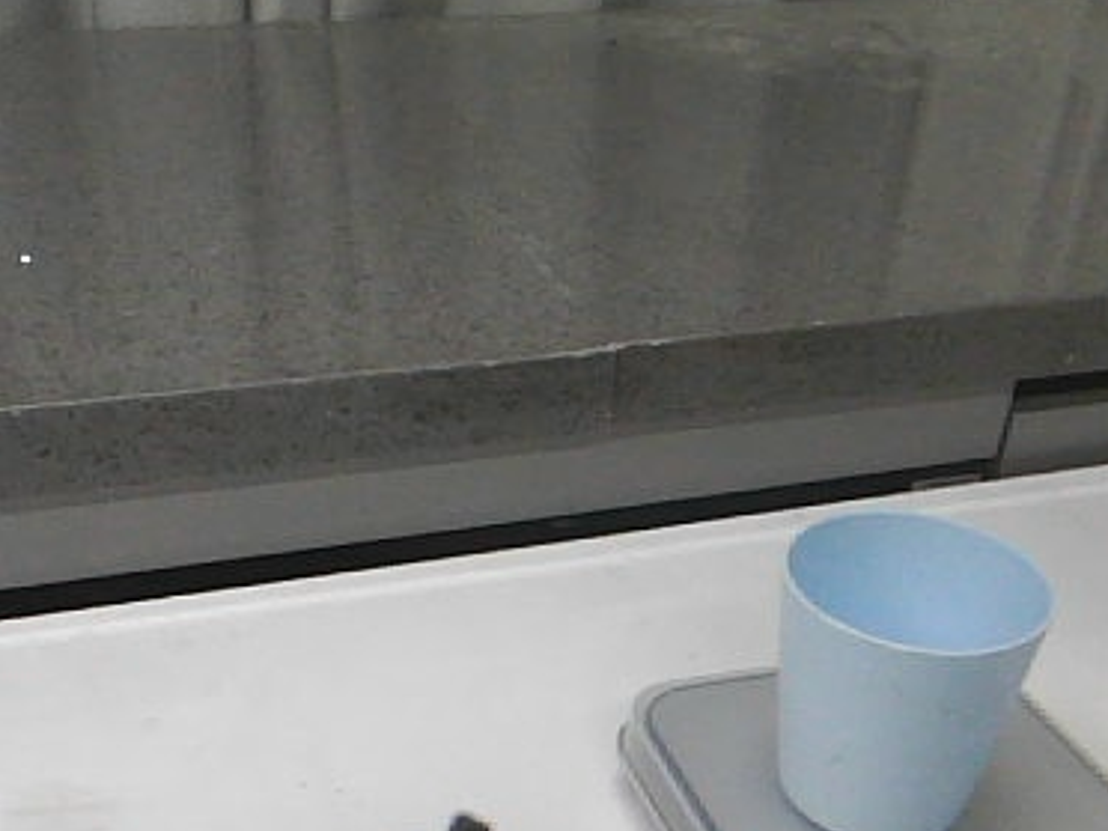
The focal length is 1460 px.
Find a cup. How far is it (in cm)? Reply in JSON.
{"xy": [912, 612], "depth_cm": 45.2}
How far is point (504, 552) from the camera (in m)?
0.657
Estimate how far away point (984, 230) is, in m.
0.737
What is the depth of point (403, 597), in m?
0.625
